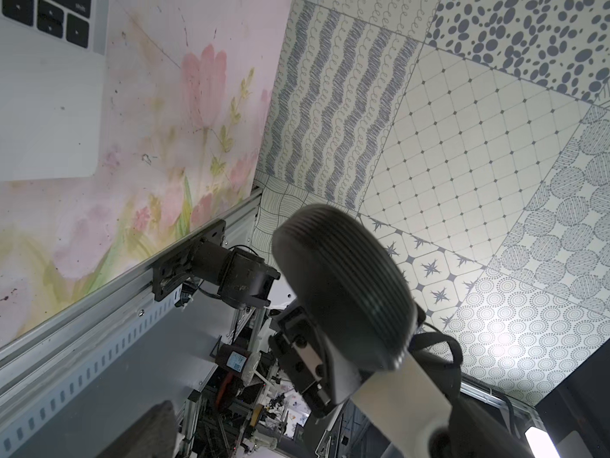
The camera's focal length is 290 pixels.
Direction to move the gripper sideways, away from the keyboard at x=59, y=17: right.
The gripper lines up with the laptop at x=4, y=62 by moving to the left.
